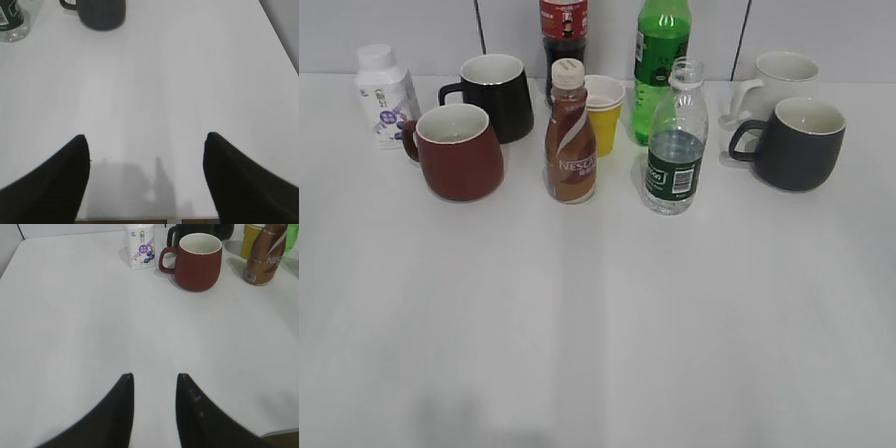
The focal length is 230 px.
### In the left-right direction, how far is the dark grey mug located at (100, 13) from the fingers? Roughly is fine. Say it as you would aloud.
seven centimetres left

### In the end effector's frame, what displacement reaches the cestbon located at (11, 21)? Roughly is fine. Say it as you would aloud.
twenty-one centimetres left, four centimetres up, twenty-nine centimetres forward

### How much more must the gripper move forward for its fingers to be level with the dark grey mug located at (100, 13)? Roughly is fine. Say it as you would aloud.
thirty-one centimetres

